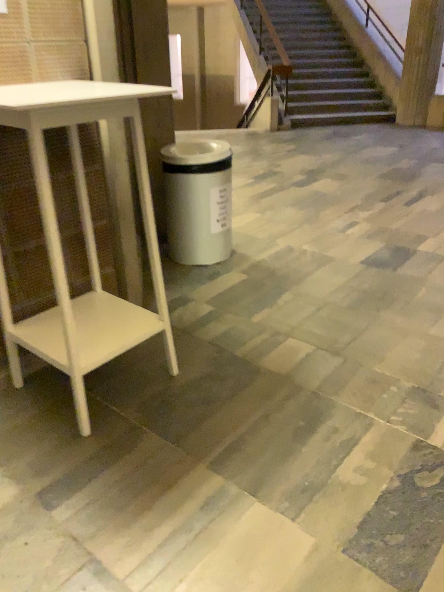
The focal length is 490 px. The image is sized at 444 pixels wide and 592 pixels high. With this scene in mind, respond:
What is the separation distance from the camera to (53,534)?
1.48 meters

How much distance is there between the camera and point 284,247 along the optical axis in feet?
11.5

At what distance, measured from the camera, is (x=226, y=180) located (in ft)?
10.3

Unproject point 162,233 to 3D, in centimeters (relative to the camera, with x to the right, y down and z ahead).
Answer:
(-43, -40, 354)

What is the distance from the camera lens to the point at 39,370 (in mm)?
2207

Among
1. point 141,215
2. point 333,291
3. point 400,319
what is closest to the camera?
point 141,215

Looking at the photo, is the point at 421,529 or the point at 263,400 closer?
the point at 421,529

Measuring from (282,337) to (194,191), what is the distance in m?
1.12

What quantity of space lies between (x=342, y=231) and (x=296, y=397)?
205 centimetres

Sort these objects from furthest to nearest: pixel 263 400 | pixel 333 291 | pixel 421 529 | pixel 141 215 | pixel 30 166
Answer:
pixel 333 291 > pixel 141 215 > pixel 263 400 > pixel 30 166 > pixel 421 529

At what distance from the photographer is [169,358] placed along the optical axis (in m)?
2.18

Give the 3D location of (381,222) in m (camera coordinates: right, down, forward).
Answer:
(1.28, -0.54, 3.92)

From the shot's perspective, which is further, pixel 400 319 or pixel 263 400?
pixel 400 319

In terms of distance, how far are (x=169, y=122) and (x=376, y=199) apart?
2.11 metres

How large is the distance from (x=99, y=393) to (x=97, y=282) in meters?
0.51

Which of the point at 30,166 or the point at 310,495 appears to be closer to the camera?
the point at 310,495

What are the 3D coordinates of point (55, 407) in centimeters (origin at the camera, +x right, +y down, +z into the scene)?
(-67, 48, 200)

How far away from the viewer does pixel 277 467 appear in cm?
169

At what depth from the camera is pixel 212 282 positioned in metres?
3.02

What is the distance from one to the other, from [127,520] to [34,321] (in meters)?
0.92

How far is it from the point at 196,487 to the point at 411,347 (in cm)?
127

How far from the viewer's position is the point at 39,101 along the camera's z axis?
1395 mm

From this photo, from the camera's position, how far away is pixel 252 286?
9.68 ft
